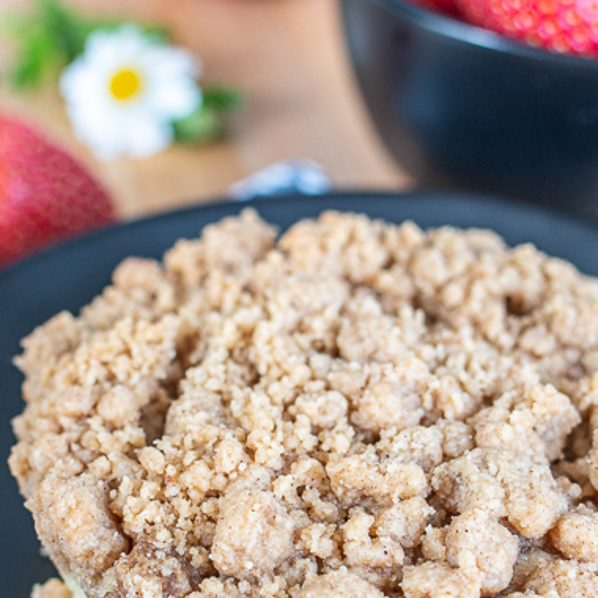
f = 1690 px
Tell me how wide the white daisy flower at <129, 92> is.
30 millimeters.
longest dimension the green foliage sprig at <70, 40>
58 millimeters.
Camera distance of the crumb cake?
251 millimeters.
